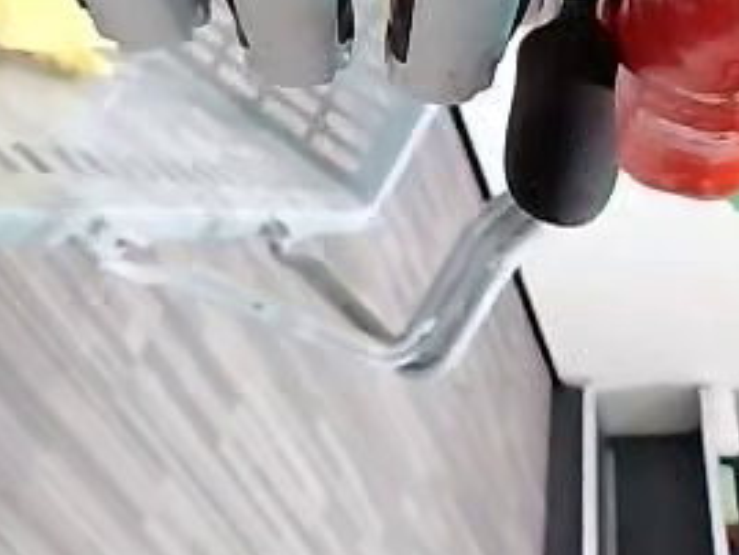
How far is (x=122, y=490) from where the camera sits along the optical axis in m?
1.022

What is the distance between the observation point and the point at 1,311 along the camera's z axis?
881 mm

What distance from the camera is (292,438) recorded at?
136.9 cm

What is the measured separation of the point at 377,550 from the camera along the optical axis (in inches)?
63.64

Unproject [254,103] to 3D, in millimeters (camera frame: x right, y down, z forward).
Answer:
(-67, -102, 479)

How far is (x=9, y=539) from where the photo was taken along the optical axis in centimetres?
88.3

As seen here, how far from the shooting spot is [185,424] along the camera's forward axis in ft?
3.696

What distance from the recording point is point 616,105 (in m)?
0.134

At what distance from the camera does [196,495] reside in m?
1.143

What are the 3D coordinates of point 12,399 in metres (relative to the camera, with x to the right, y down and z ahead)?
(-0.369, 0.124, 0.888)

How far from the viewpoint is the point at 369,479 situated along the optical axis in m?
1.615

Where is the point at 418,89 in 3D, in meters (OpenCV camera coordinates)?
(0.007, -0.026, 0.113)
